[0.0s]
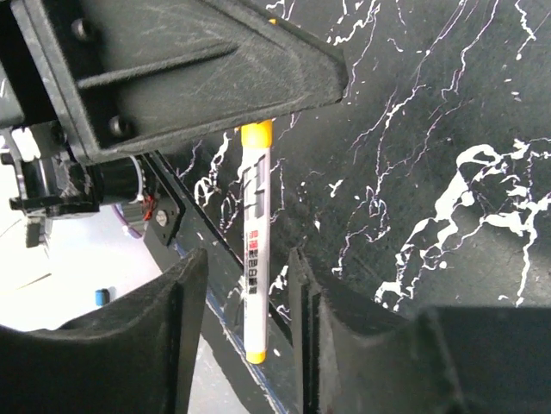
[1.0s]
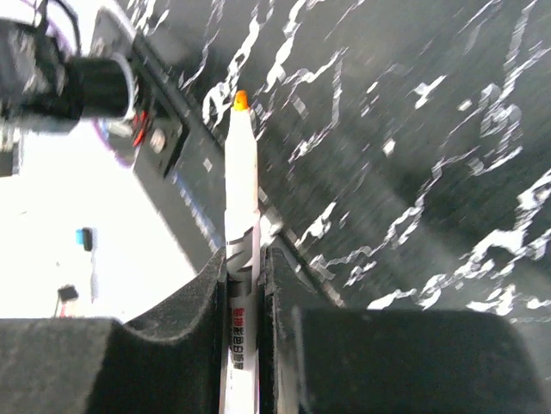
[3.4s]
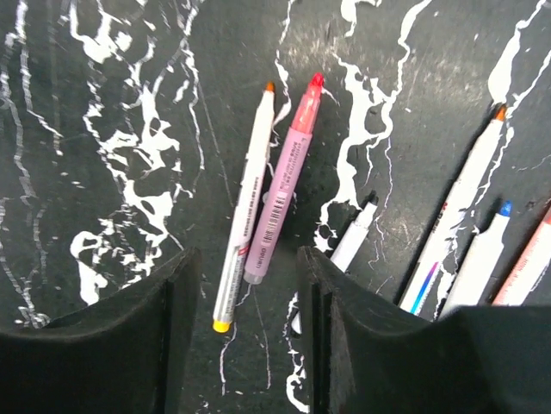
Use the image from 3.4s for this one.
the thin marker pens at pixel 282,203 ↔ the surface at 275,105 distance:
4.5 cm
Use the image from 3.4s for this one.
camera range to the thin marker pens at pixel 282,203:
17.8 cm
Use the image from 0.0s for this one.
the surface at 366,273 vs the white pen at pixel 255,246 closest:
the white pen at pixel 255,246
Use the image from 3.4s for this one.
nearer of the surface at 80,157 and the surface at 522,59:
the surface at 522,59
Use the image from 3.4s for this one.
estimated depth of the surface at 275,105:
17.4 cm
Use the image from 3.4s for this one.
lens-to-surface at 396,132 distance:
16.9 cm
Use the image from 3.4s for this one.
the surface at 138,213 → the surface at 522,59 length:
19.2 cm
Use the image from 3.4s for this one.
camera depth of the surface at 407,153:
17.1 cm
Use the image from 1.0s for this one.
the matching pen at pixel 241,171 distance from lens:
13.2 cm
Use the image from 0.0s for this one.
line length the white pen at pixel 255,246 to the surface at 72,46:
8.9 cm
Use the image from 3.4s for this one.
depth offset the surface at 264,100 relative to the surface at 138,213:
-3.1 cm
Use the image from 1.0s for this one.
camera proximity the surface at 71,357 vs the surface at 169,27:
the surface at 71,357
